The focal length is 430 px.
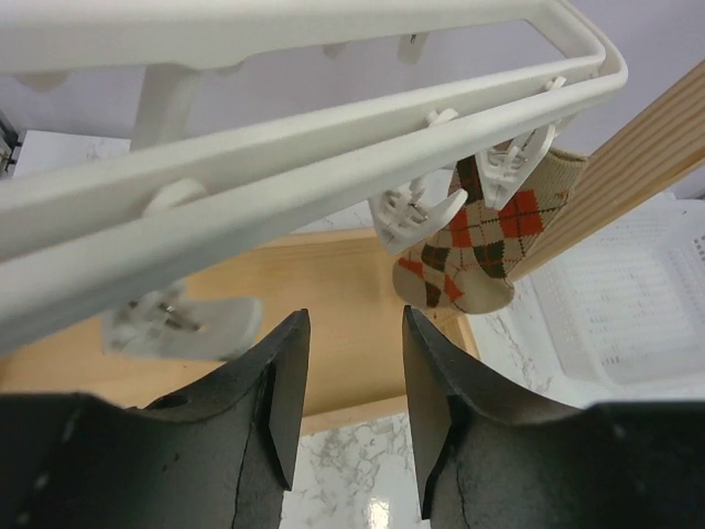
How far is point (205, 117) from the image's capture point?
601 mm

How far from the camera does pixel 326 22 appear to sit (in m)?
0.12

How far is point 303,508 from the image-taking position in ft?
1.55

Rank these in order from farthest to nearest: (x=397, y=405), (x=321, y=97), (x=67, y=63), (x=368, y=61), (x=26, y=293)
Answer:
1. (x=321, y=97)
2. (x=368, y=61)
3. (x=397, y=405)
4. (x=67, y=63)
5. (x=26, y=293)

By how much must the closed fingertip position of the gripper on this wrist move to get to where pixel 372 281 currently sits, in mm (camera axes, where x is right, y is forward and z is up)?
(21, 451, -3)

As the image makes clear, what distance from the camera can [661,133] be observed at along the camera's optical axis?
0.846ft

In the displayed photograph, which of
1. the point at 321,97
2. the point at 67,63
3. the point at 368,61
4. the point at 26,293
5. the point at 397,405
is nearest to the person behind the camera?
the point at 26,293

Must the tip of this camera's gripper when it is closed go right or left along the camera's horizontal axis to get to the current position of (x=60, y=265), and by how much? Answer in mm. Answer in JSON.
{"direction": "left", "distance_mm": 42}

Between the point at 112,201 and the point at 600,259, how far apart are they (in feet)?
2.57

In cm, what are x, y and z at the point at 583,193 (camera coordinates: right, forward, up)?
(16.8, 32.1, 5.4)

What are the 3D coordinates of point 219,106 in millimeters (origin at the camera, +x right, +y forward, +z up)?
(-190, 584, 217)

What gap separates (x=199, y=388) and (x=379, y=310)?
506 mm

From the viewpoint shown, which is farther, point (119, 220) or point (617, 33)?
point (617, 33)

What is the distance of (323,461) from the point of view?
0.50m

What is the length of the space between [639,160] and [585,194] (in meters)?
0.05

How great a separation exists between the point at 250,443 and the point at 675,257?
0.87m

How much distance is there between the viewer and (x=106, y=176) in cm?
6.7

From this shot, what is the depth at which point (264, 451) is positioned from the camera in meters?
0.08

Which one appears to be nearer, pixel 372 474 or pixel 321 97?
pixel 372 474

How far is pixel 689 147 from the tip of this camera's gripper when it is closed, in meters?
0.23

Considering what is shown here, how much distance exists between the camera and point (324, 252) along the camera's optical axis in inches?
23.17

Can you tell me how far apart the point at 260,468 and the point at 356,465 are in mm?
466

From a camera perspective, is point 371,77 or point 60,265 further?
point 371,77

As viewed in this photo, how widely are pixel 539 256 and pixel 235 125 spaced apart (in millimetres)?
456

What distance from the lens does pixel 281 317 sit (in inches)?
21.63

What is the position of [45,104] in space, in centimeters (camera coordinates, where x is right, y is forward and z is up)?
(-40.9, 55.6, 21.1)

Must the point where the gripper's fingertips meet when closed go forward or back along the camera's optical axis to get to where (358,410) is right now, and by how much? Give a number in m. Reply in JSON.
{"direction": "forward", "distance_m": 0.328}
